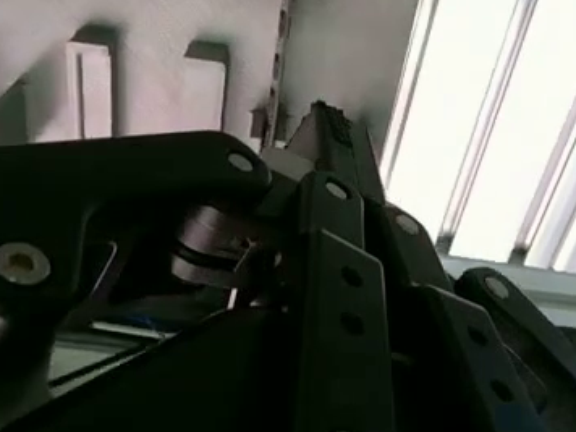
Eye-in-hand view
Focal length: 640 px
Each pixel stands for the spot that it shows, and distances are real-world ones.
A straight line from pixel (398,29) to pixel (220,235) would be 177 millimetres long.
Between pixel (290,38) and pixel (436,303), the nearer to the camera turns out to be pixel (436,303).
Pixel (23,240) lies at a distance from pixel (330,222) of about 51 millimetres.
Pixel (290,38) and pixel (228,347) sit about 200 millimetres from each other.
Pixel (330,222) is at a depth of 110 millimetres.
Pixel (398,29) sits 258 millimetres from the camera.
The distance between the camera and pixel (23,240) comes out to 78 millimetres.
